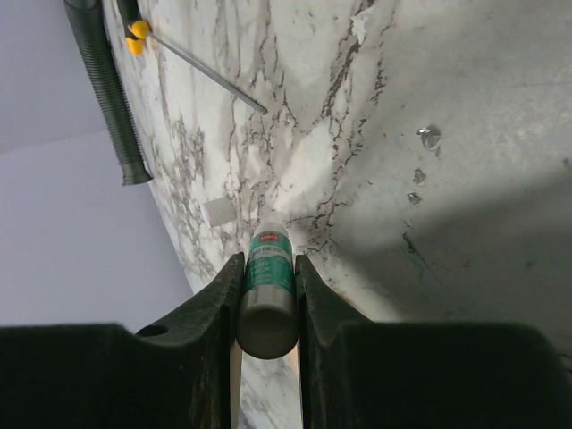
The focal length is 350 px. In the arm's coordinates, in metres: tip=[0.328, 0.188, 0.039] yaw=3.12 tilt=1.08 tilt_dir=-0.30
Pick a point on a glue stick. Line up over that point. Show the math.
Glue stick: at (266, 330)
Where the gripper would land: (325, 243)
Error right in the picture ≈ 0.038 m (as if seen from straight overhead; perspective puts the point's pixel left of the landing spot)
Error up in the picture ≈ 0.013 m (as if seen from straight overhead; perspective puts the point's pixel below the landing spot)
Picture right, in the arm's axes = (cos(yaw), sin(yaw)) = (cos(3.12), sin(3.12)) = (-1.000, 0.022)
Picture up, in the arm's axes = (-sin(yaw), cos(yaw)) = (-0.022, -1.000)
Move = error right · picture right + error up · picture up = 0.038 · (-1.000, 0.022) + 0.013 · (-0.022, -1.000) = (-0.038, -0.012) m
Target = tip + move = (0.328, 0.188) + (-0.038, -0.012) = (0.290, 0.176) m
Distance to move = √((-0.038)² + (-0.012)²) = 0.040 m
Lined up before moving (within 0.02 m)? 0.040 ≥ 0.02, so no
